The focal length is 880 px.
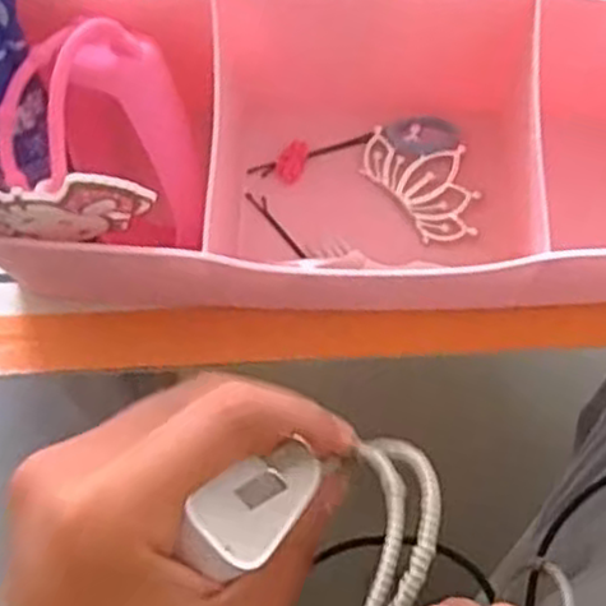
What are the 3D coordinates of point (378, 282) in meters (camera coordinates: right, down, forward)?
(0.027, -0.008, 0.320)

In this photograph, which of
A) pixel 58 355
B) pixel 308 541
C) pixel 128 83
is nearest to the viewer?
pixel 308 541

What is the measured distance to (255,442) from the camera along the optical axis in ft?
0.732

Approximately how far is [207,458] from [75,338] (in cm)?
11.8

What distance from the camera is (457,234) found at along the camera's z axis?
1.030ft

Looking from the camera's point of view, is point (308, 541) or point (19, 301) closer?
point (308, 541)

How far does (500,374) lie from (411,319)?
51.6 centimetres

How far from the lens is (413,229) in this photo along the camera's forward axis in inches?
12.49

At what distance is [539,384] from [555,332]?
50.0 centimetres

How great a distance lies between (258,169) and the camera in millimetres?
331

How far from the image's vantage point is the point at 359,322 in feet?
1.050

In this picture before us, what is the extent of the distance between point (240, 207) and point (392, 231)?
5.7cm

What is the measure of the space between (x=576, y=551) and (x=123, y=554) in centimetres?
37.8

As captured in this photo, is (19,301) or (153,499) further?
(19,301)

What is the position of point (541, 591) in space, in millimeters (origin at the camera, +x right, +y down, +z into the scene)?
(136, 163, 502)

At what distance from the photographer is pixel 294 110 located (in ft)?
1.108

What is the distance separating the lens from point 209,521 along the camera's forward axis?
0.721 ft

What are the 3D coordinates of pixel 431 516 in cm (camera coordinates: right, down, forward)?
(3.2, 5.3, 22.2)

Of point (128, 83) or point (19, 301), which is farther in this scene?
point (19, 301)

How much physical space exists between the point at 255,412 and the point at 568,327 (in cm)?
14.4

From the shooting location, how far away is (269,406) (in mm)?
226

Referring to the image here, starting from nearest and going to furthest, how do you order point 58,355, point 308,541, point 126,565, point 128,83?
1. point 126,565
2. point 308,541
3. point 128,83
4. point 58,355

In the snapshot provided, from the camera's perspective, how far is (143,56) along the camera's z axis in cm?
26.9
